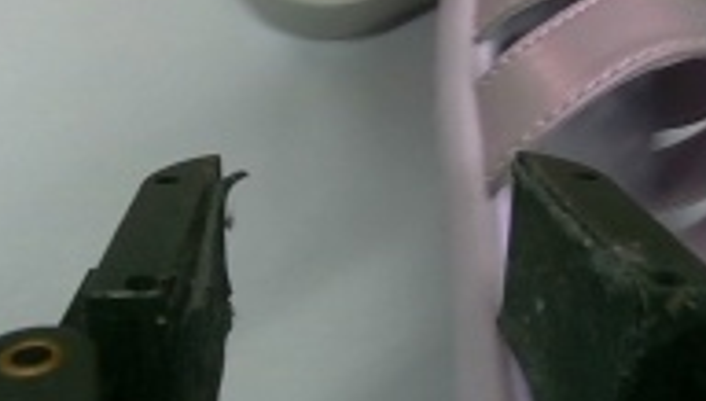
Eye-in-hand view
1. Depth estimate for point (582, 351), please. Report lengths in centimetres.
7.9
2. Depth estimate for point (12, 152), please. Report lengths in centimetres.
17.4
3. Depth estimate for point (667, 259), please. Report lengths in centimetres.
7.4
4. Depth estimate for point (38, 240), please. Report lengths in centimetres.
16.4
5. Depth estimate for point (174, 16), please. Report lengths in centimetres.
19.9
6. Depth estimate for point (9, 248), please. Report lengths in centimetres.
16.3
